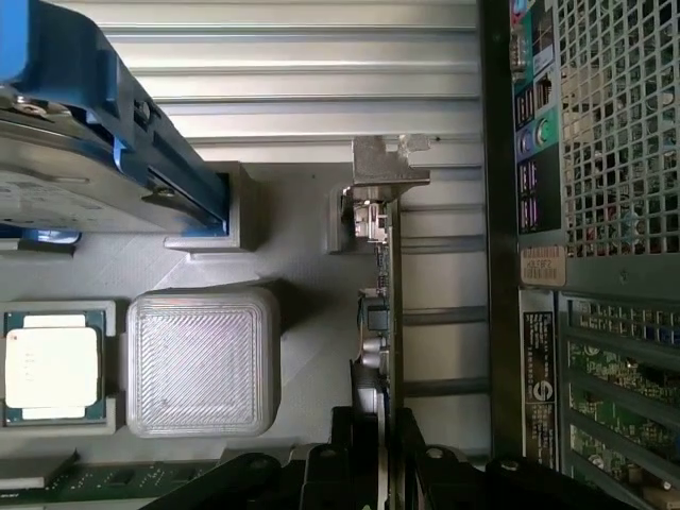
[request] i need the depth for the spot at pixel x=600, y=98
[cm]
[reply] 14.9
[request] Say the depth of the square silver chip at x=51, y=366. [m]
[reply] 0.195
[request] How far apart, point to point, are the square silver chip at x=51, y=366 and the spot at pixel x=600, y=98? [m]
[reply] 0.258
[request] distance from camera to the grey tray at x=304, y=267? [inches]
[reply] 8.7
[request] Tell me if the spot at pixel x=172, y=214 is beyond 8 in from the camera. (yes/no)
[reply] No
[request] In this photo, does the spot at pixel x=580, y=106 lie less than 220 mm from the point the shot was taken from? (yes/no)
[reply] Yes
